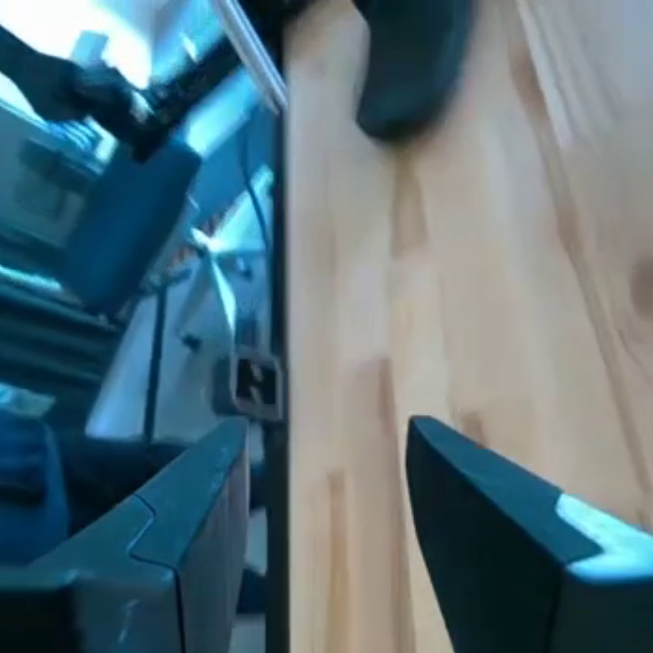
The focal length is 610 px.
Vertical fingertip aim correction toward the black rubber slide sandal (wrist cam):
up
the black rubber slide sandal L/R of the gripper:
right
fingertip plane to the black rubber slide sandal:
40.2 cm
